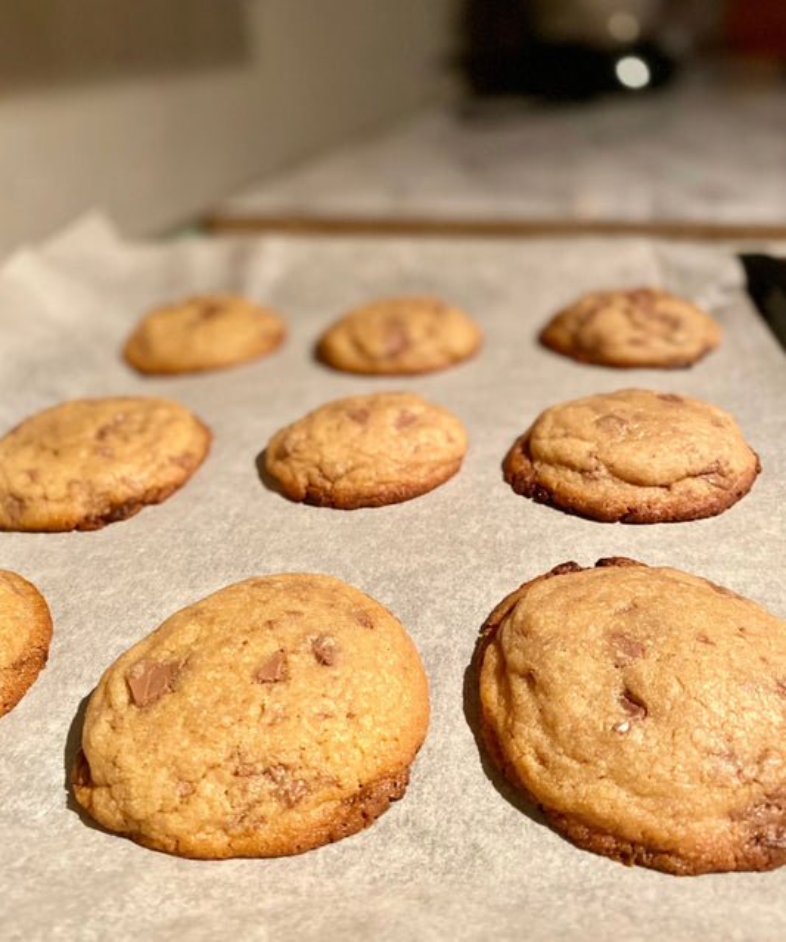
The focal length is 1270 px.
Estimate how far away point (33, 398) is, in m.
0.393
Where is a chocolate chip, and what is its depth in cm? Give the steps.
Pixel: (152, 680)
Edge pixels: (130, 692), (185, 662)
Size in the image = sqrt((185 - 130)**2 + (692 - 662)**2) = 63 px
True size ~ 1.4 cm
Depth = focal length * true size / size in the image = 1270 * 1.4 / 63 = 28.2 cm
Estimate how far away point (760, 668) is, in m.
0.270
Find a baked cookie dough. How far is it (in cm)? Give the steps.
Pixel: (255, 721)
Edge pixels: (75, 789), (418, 662)
Size in the image = sqrt((418 - 75)**2 + (789 - 662)**2) = 366 px
True size ~ 7.8 cm
Depth = focal length * true size / size in the image = 1270 * 7.8 / 366 = 27.1 cm
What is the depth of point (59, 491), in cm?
33.8
